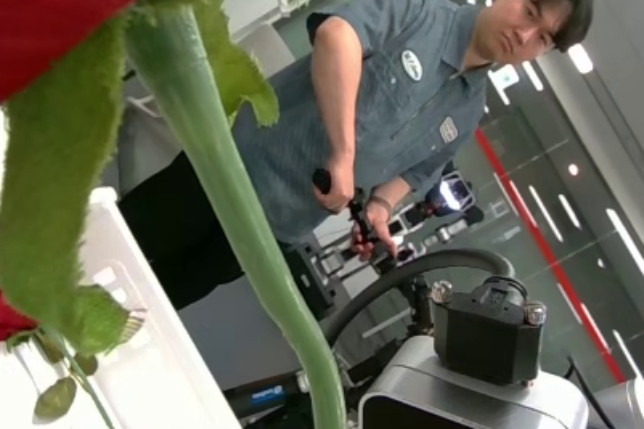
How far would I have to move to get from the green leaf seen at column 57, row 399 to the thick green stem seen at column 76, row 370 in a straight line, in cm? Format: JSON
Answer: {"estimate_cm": 5.2}
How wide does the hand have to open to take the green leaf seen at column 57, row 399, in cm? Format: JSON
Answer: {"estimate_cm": 2.9}
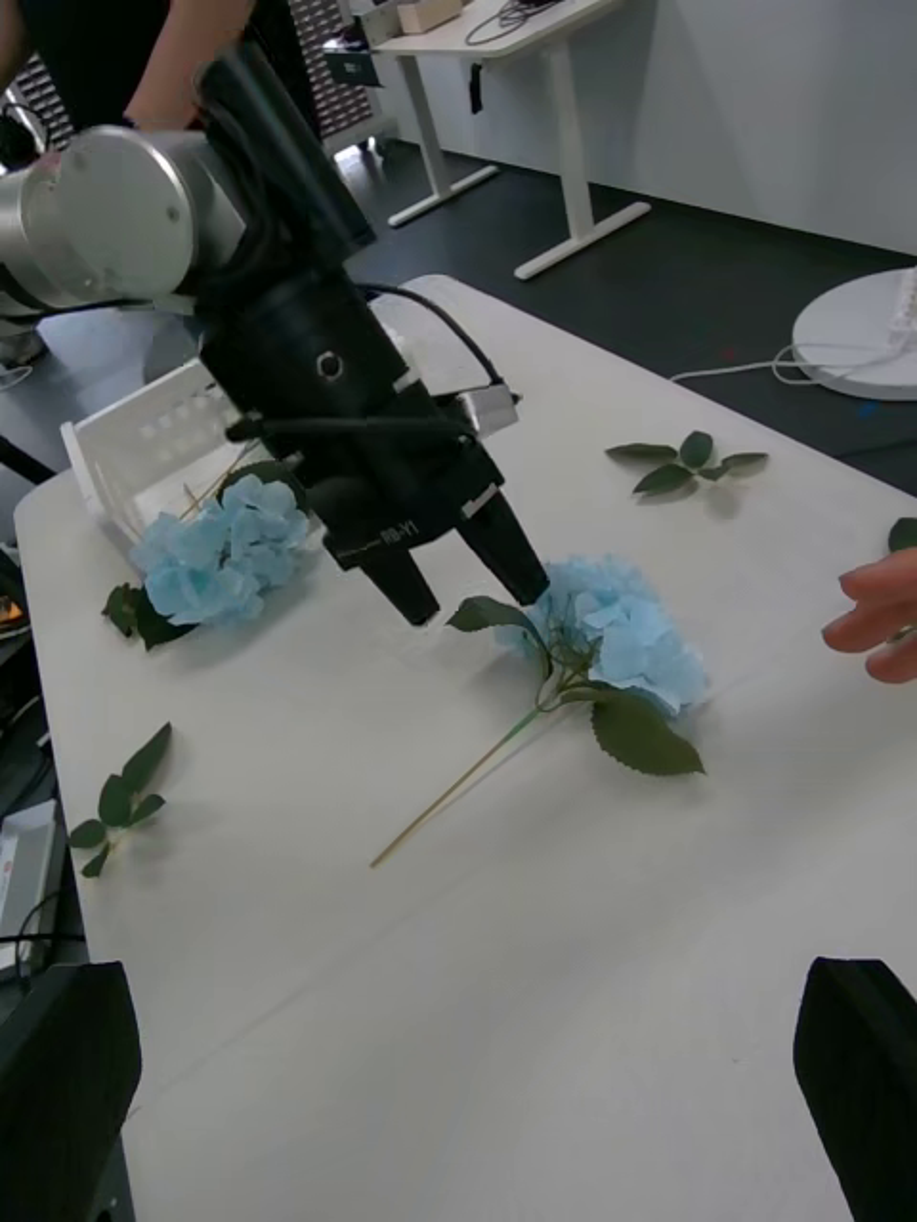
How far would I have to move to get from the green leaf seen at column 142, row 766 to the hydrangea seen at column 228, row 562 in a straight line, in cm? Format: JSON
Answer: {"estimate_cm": 20.1}
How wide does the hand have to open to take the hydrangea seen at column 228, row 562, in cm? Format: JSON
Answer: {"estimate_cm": 11.6}
